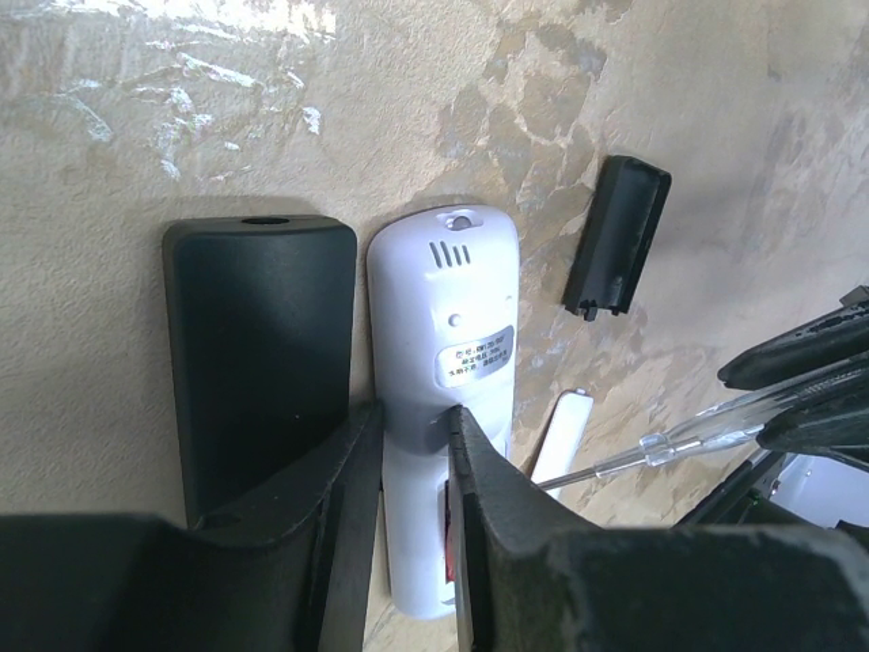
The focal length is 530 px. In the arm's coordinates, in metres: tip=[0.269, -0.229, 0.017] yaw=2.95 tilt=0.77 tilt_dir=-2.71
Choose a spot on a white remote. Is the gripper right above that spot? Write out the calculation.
White remote: at (441, 340)
Spot straight below the gripper: (414, 417)
Offset right in the picture ≈ 0.002 m
Offset up in the picture ≈ 0.027 m
Picture right, in the arm's axes = (cos(yaw), sin(yaw)) = (cos(2.95), sin(2.95)) = (-0.982, 0.190)
Picture up, in the arm's axes = (-sin(yaw), cos(yaw)) = (-0.190, -0.982)
Move = offset right · picture right + offset up · picture up = 0.002 · (-0.982, 0.190) + 0.027 · (-0.190, -0.982) = (-0.007, -0.026) m
Target = tip + move = (0.269, -0.229) + (-0.007, -0.026) = (0.262, -0.255) m
Distance to move = √((-0.007)² + (-0.026)²) = 0.027 m
Lined up (within 0.02 m)? 0.027 ≥ 0.02, so no
